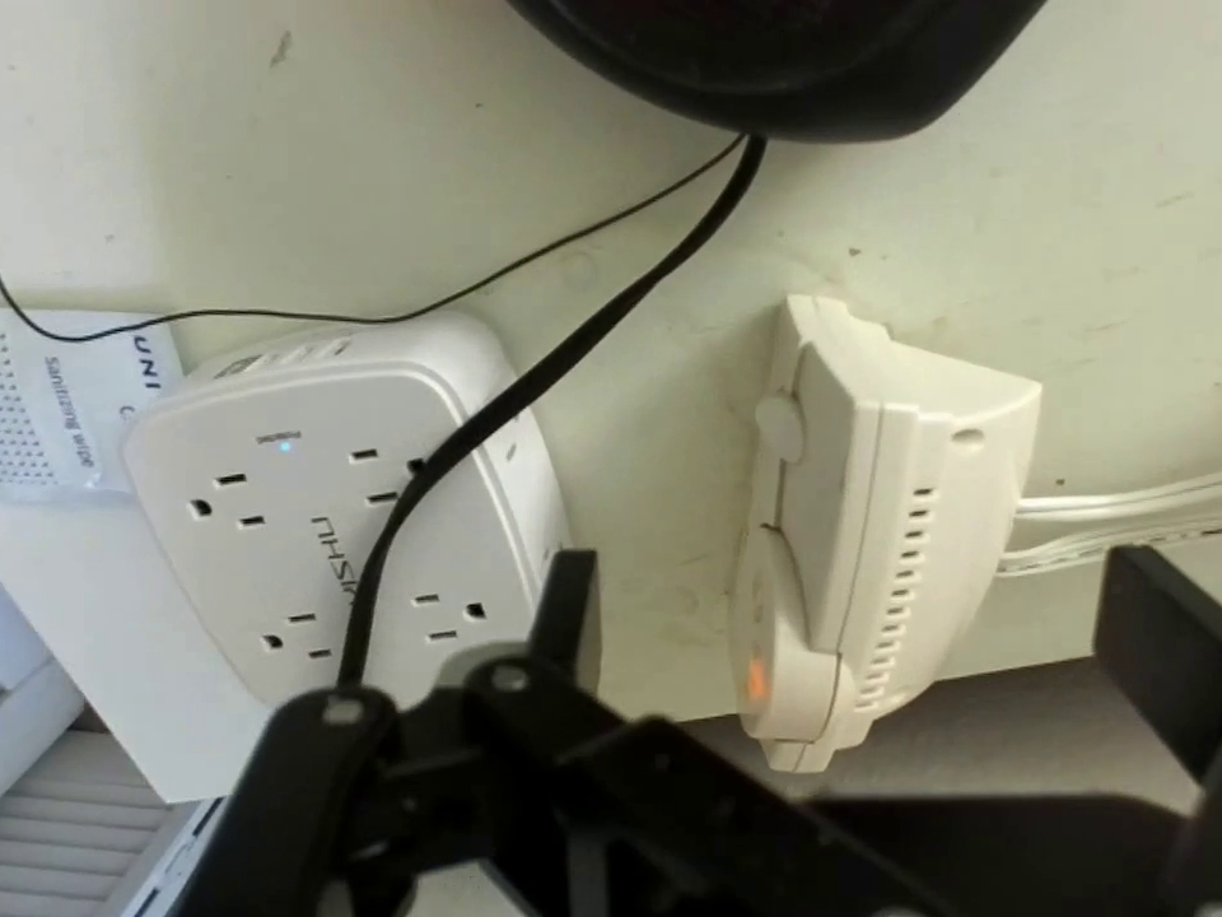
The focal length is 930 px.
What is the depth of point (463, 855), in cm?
11.6
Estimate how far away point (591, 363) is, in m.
0.262
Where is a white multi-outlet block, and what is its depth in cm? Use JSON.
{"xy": [369, 497], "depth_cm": 24.1}
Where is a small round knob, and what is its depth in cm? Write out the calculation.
Location: (780, 426)
Endpoints: (774, 396), (787, 461)
Apparent size = √((787 - 774)² + (461 - 396)²) = 66 px
Physical size ≈ 1.6 cm
Distance from the camera = focal length × physical size / apparent size = 930 × 1.6 / 66 = 22.5 cm
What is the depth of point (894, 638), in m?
0.219
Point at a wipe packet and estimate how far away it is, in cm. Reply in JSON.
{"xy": [31, 409], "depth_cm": 28.0}
